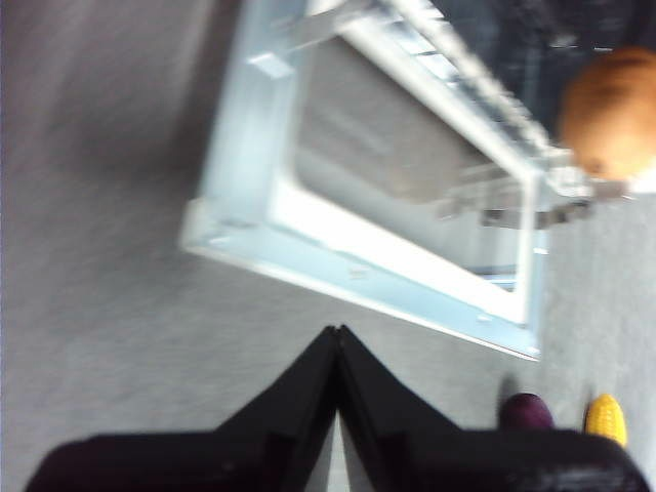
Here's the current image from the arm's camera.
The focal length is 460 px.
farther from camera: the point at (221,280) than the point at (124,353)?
yes
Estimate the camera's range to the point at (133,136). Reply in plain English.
0.195m.
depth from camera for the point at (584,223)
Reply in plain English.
About 0.534m.
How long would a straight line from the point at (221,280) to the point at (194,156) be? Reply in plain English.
Close to 0.059m.
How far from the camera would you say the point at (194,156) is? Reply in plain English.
It's roughly 0.213m from the lens.
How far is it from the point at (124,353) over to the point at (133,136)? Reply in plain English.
It's about 0.090m.
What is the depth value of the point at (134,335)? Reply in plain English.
0.197m or so.
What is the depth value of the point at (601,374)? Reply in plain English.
Its depth is about 0.575m.
